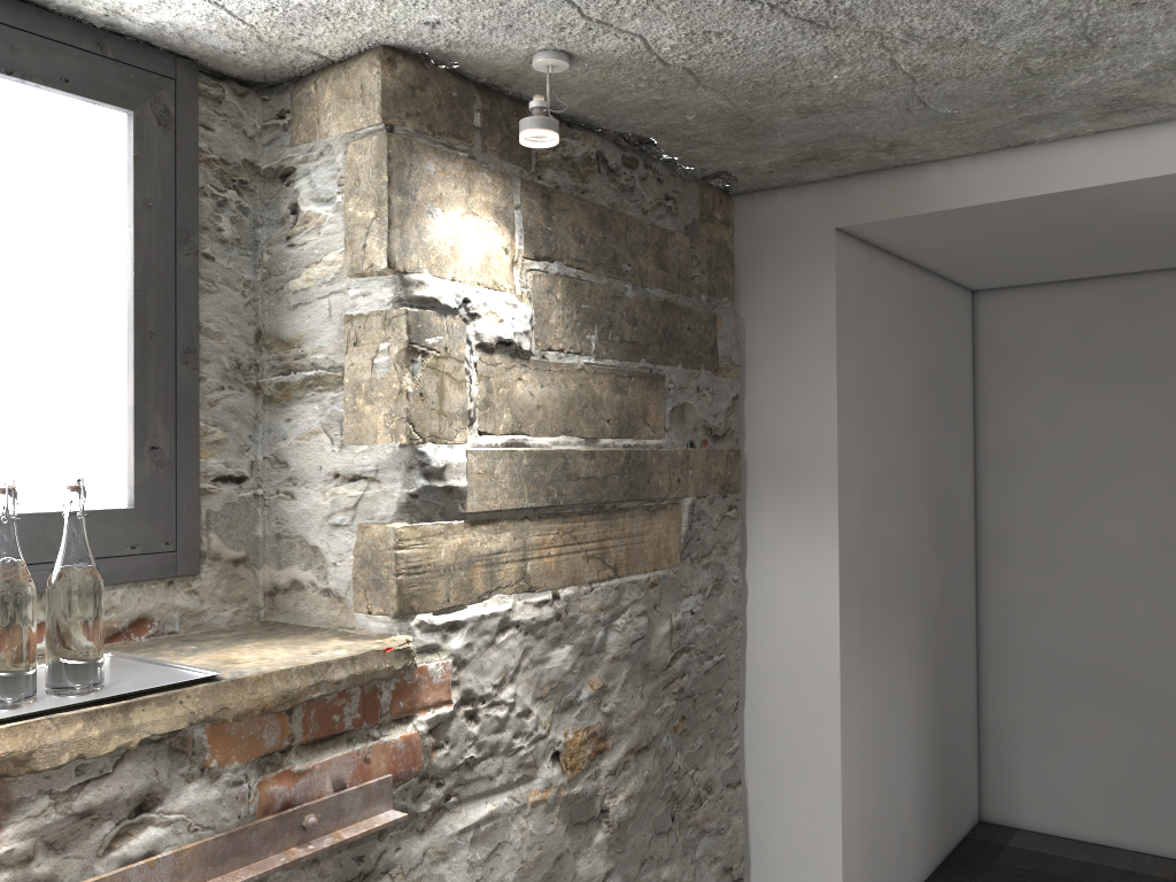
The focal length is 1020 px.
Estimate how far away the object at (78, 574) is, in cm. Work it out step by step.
Edge pixels: (79, 479), (78, 695)
True size ≈ 30.3 cm
Apparent size = √((79 − 78)² + (695 − 479)²) = 216 px
Depth = focal length × true size / apparent size = 1020 × 30.3 / 216 = 143.1 cm
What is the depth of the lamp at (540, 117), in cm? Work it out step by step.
Edge pixels: (549, 49), (536, 149)
True size ≈ 18.8 cm
Apparent size = √((549 − 536)² + (149 − 49)²) = 101 px
Depth = focal length × true size / apparent size = 1020 × 18.8 / 101 = 189.9 cm
